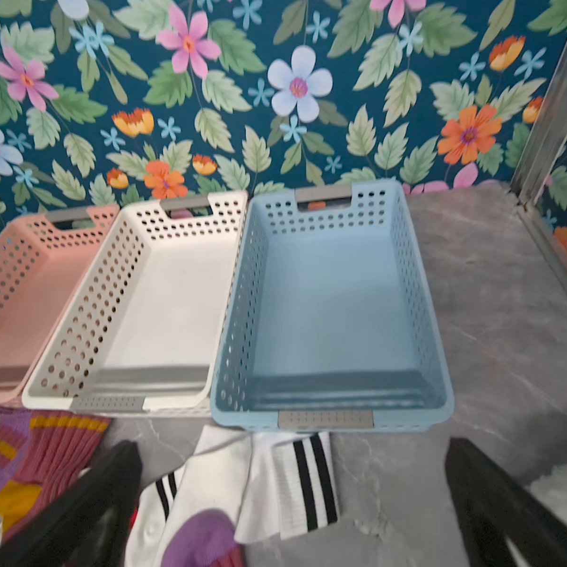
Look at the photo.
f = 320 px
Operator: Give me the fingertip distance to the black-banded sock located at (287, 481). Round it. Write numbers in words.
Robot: Twenty-six centimetres.
